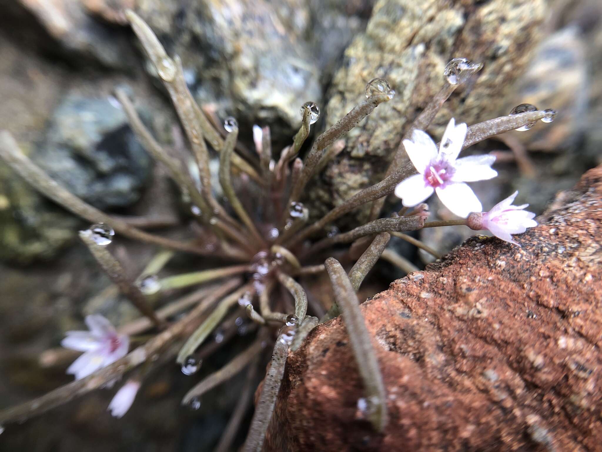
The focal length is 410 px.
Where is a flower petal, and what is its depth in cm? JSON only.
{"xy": [458, 199], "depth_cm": 3.7}
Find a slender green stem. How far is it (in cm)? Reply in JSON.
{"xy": [180, 94], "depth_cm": 4.7}
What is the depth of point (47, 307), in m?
0.065
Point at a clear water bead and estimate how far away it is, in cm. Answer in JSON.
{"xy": [460, 70], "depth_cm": 4.2}
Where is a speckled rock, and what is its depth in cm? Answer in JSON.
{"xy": [94, 152], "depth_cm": 5.9}
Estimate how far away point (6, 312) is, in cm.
6.3
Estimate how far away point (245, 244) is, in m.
0.060
